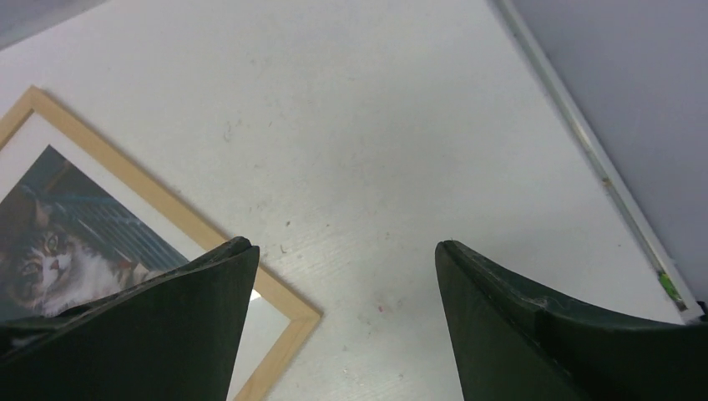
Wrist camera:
### Camera-to-point at (381, 111) range in inches? Number only.
16.0

### From where this photo was taken, how far away is the point at (43, 96) in inches? Number only.
17.4

### Are the camera and the point at (313, 171) more than 30in apart? (yes/no)
No

### i need the depth for the point at (654, 181)
(Unit: inches) Number only.
14.2

### How far does the point at (286, 307) lie from the point of view of this shot in inches? Number only.
14.7

### How far back from the lens is the point at (623, 129) in inches? Number only.
14.4

### In three-dimensional space, how far apart are the point at (286, 307) and the point at (300, 164) in inches? Number only.
6.0

